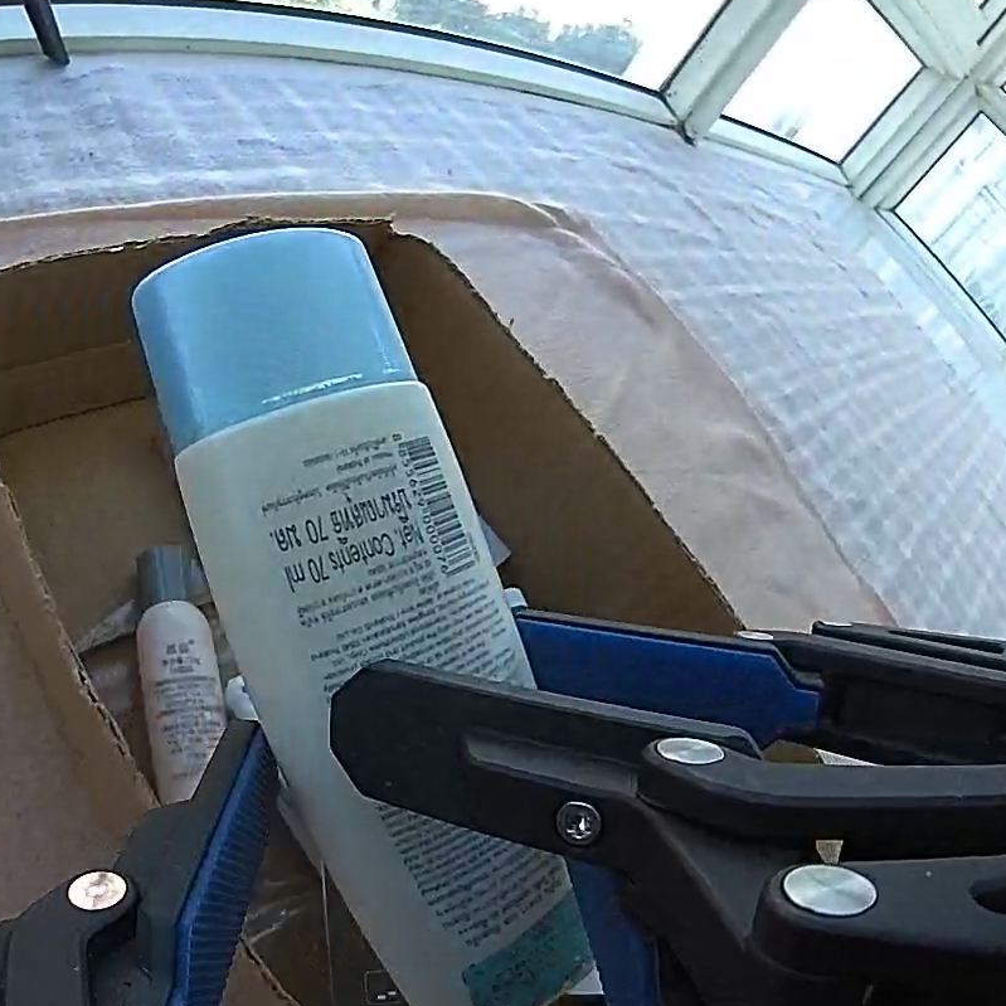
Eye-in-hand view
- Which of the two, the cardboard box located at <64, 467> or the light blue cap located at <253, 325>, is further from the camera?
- My answer is the cardboard box.
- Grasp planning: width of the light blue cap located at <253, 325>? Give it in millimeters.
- Close to 39 millimeters.
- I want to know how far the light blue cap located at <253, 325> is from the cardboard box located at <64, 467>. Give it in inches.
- Approximately 5.5 inches.
